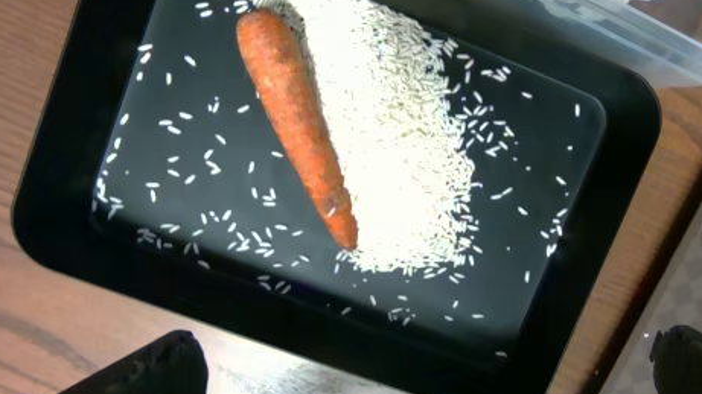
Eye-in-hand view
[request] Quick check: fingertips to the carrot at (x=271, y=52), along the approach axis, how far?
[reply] About 16.8 centimeters along the axis.
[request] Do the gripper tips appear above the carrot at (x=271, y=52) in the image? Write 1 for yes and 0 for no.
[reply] 0.
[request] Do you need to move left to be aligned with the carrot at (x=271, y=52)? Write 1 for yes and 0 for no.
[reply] 1
